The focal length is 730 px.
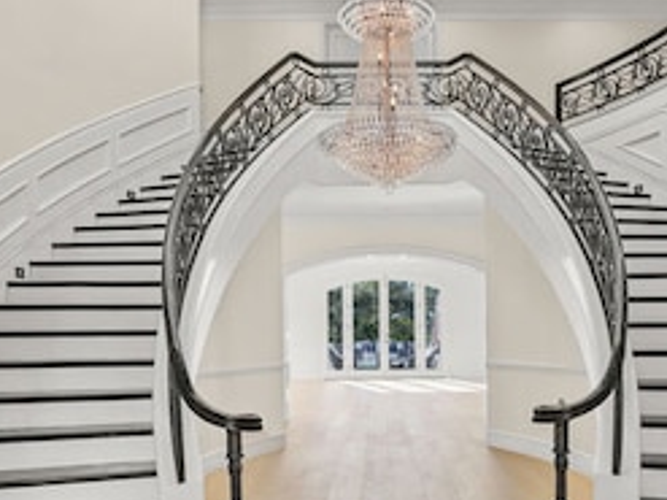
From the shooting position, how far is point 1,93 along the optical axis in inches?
208

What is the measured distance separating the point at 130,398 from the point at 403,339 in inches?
535

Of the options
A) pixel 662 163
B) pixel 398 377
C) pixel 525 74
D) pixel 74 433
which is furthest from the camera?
pixel 398 377

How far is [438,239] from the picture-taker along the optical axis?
46.4 ft

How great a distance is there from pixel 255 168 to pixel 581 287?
9.11 ft

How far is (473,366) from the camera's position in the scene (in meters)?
16.7

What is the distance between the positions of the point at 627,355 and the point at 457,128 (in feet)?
11.1

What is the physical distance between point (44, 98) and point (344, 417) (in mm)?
5950

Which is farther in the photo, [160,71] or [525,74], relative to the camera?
[525,74]

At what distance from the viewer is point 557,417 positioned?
325 centimetres

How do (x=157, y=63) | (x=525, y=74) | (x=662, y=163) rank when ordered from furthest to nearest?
(x=525, y=74), (x=157, y=63), (x=662, y=163)

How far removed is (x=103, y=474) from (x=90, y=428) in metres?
0.38

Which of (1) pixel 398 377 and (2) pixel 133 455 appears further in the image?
(1) pixel 398 377

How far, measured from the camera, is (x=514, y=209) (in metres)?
6.01

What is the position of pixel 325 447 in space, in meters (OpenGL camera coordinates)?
(-0.07, -2.14, -7.62)

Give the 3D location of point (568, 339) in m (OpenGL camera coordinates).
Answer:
(2.26, -0.87, -6.73)

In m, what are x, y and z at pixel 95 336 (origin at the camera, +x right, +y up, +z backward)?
(-1.52, -0.59, -4.79)

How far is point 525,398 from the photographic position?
7.07 meters

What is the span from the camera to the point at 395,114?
18.8 feet

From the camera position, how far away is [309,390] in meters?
14.4

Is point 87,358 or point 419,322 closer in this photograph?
point 87,358

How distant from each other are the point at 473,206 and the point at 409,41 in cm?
715

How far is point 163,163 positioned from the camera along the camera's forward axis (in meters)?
7.51
